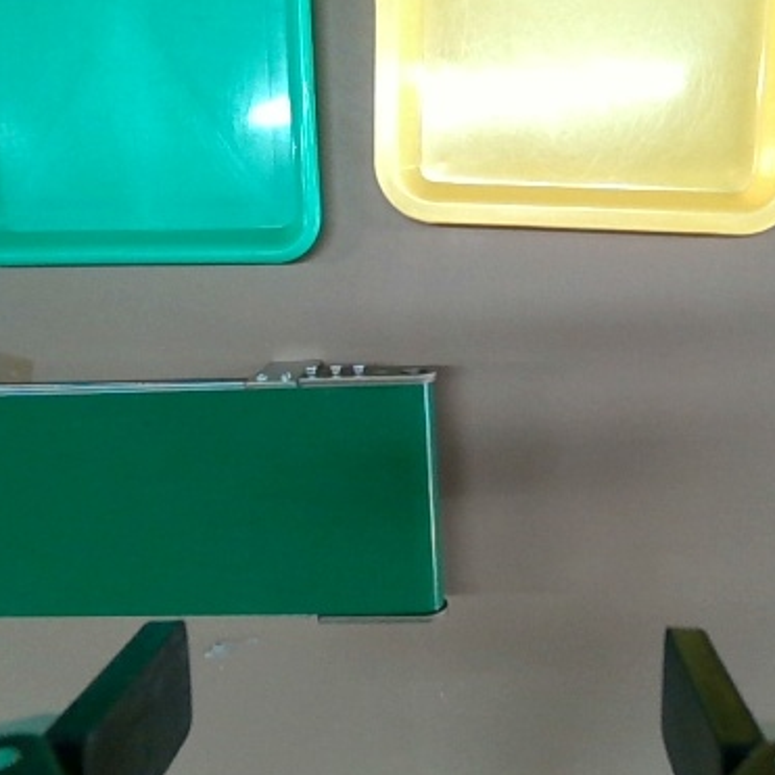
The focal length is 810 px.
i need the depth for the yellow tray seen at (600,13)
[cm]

50.1

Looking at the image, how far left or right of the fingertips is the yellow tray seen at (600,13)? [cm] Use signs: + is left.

-8.4

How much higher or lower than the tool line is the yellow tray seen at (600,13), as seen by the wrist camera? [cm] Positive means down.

-23.0

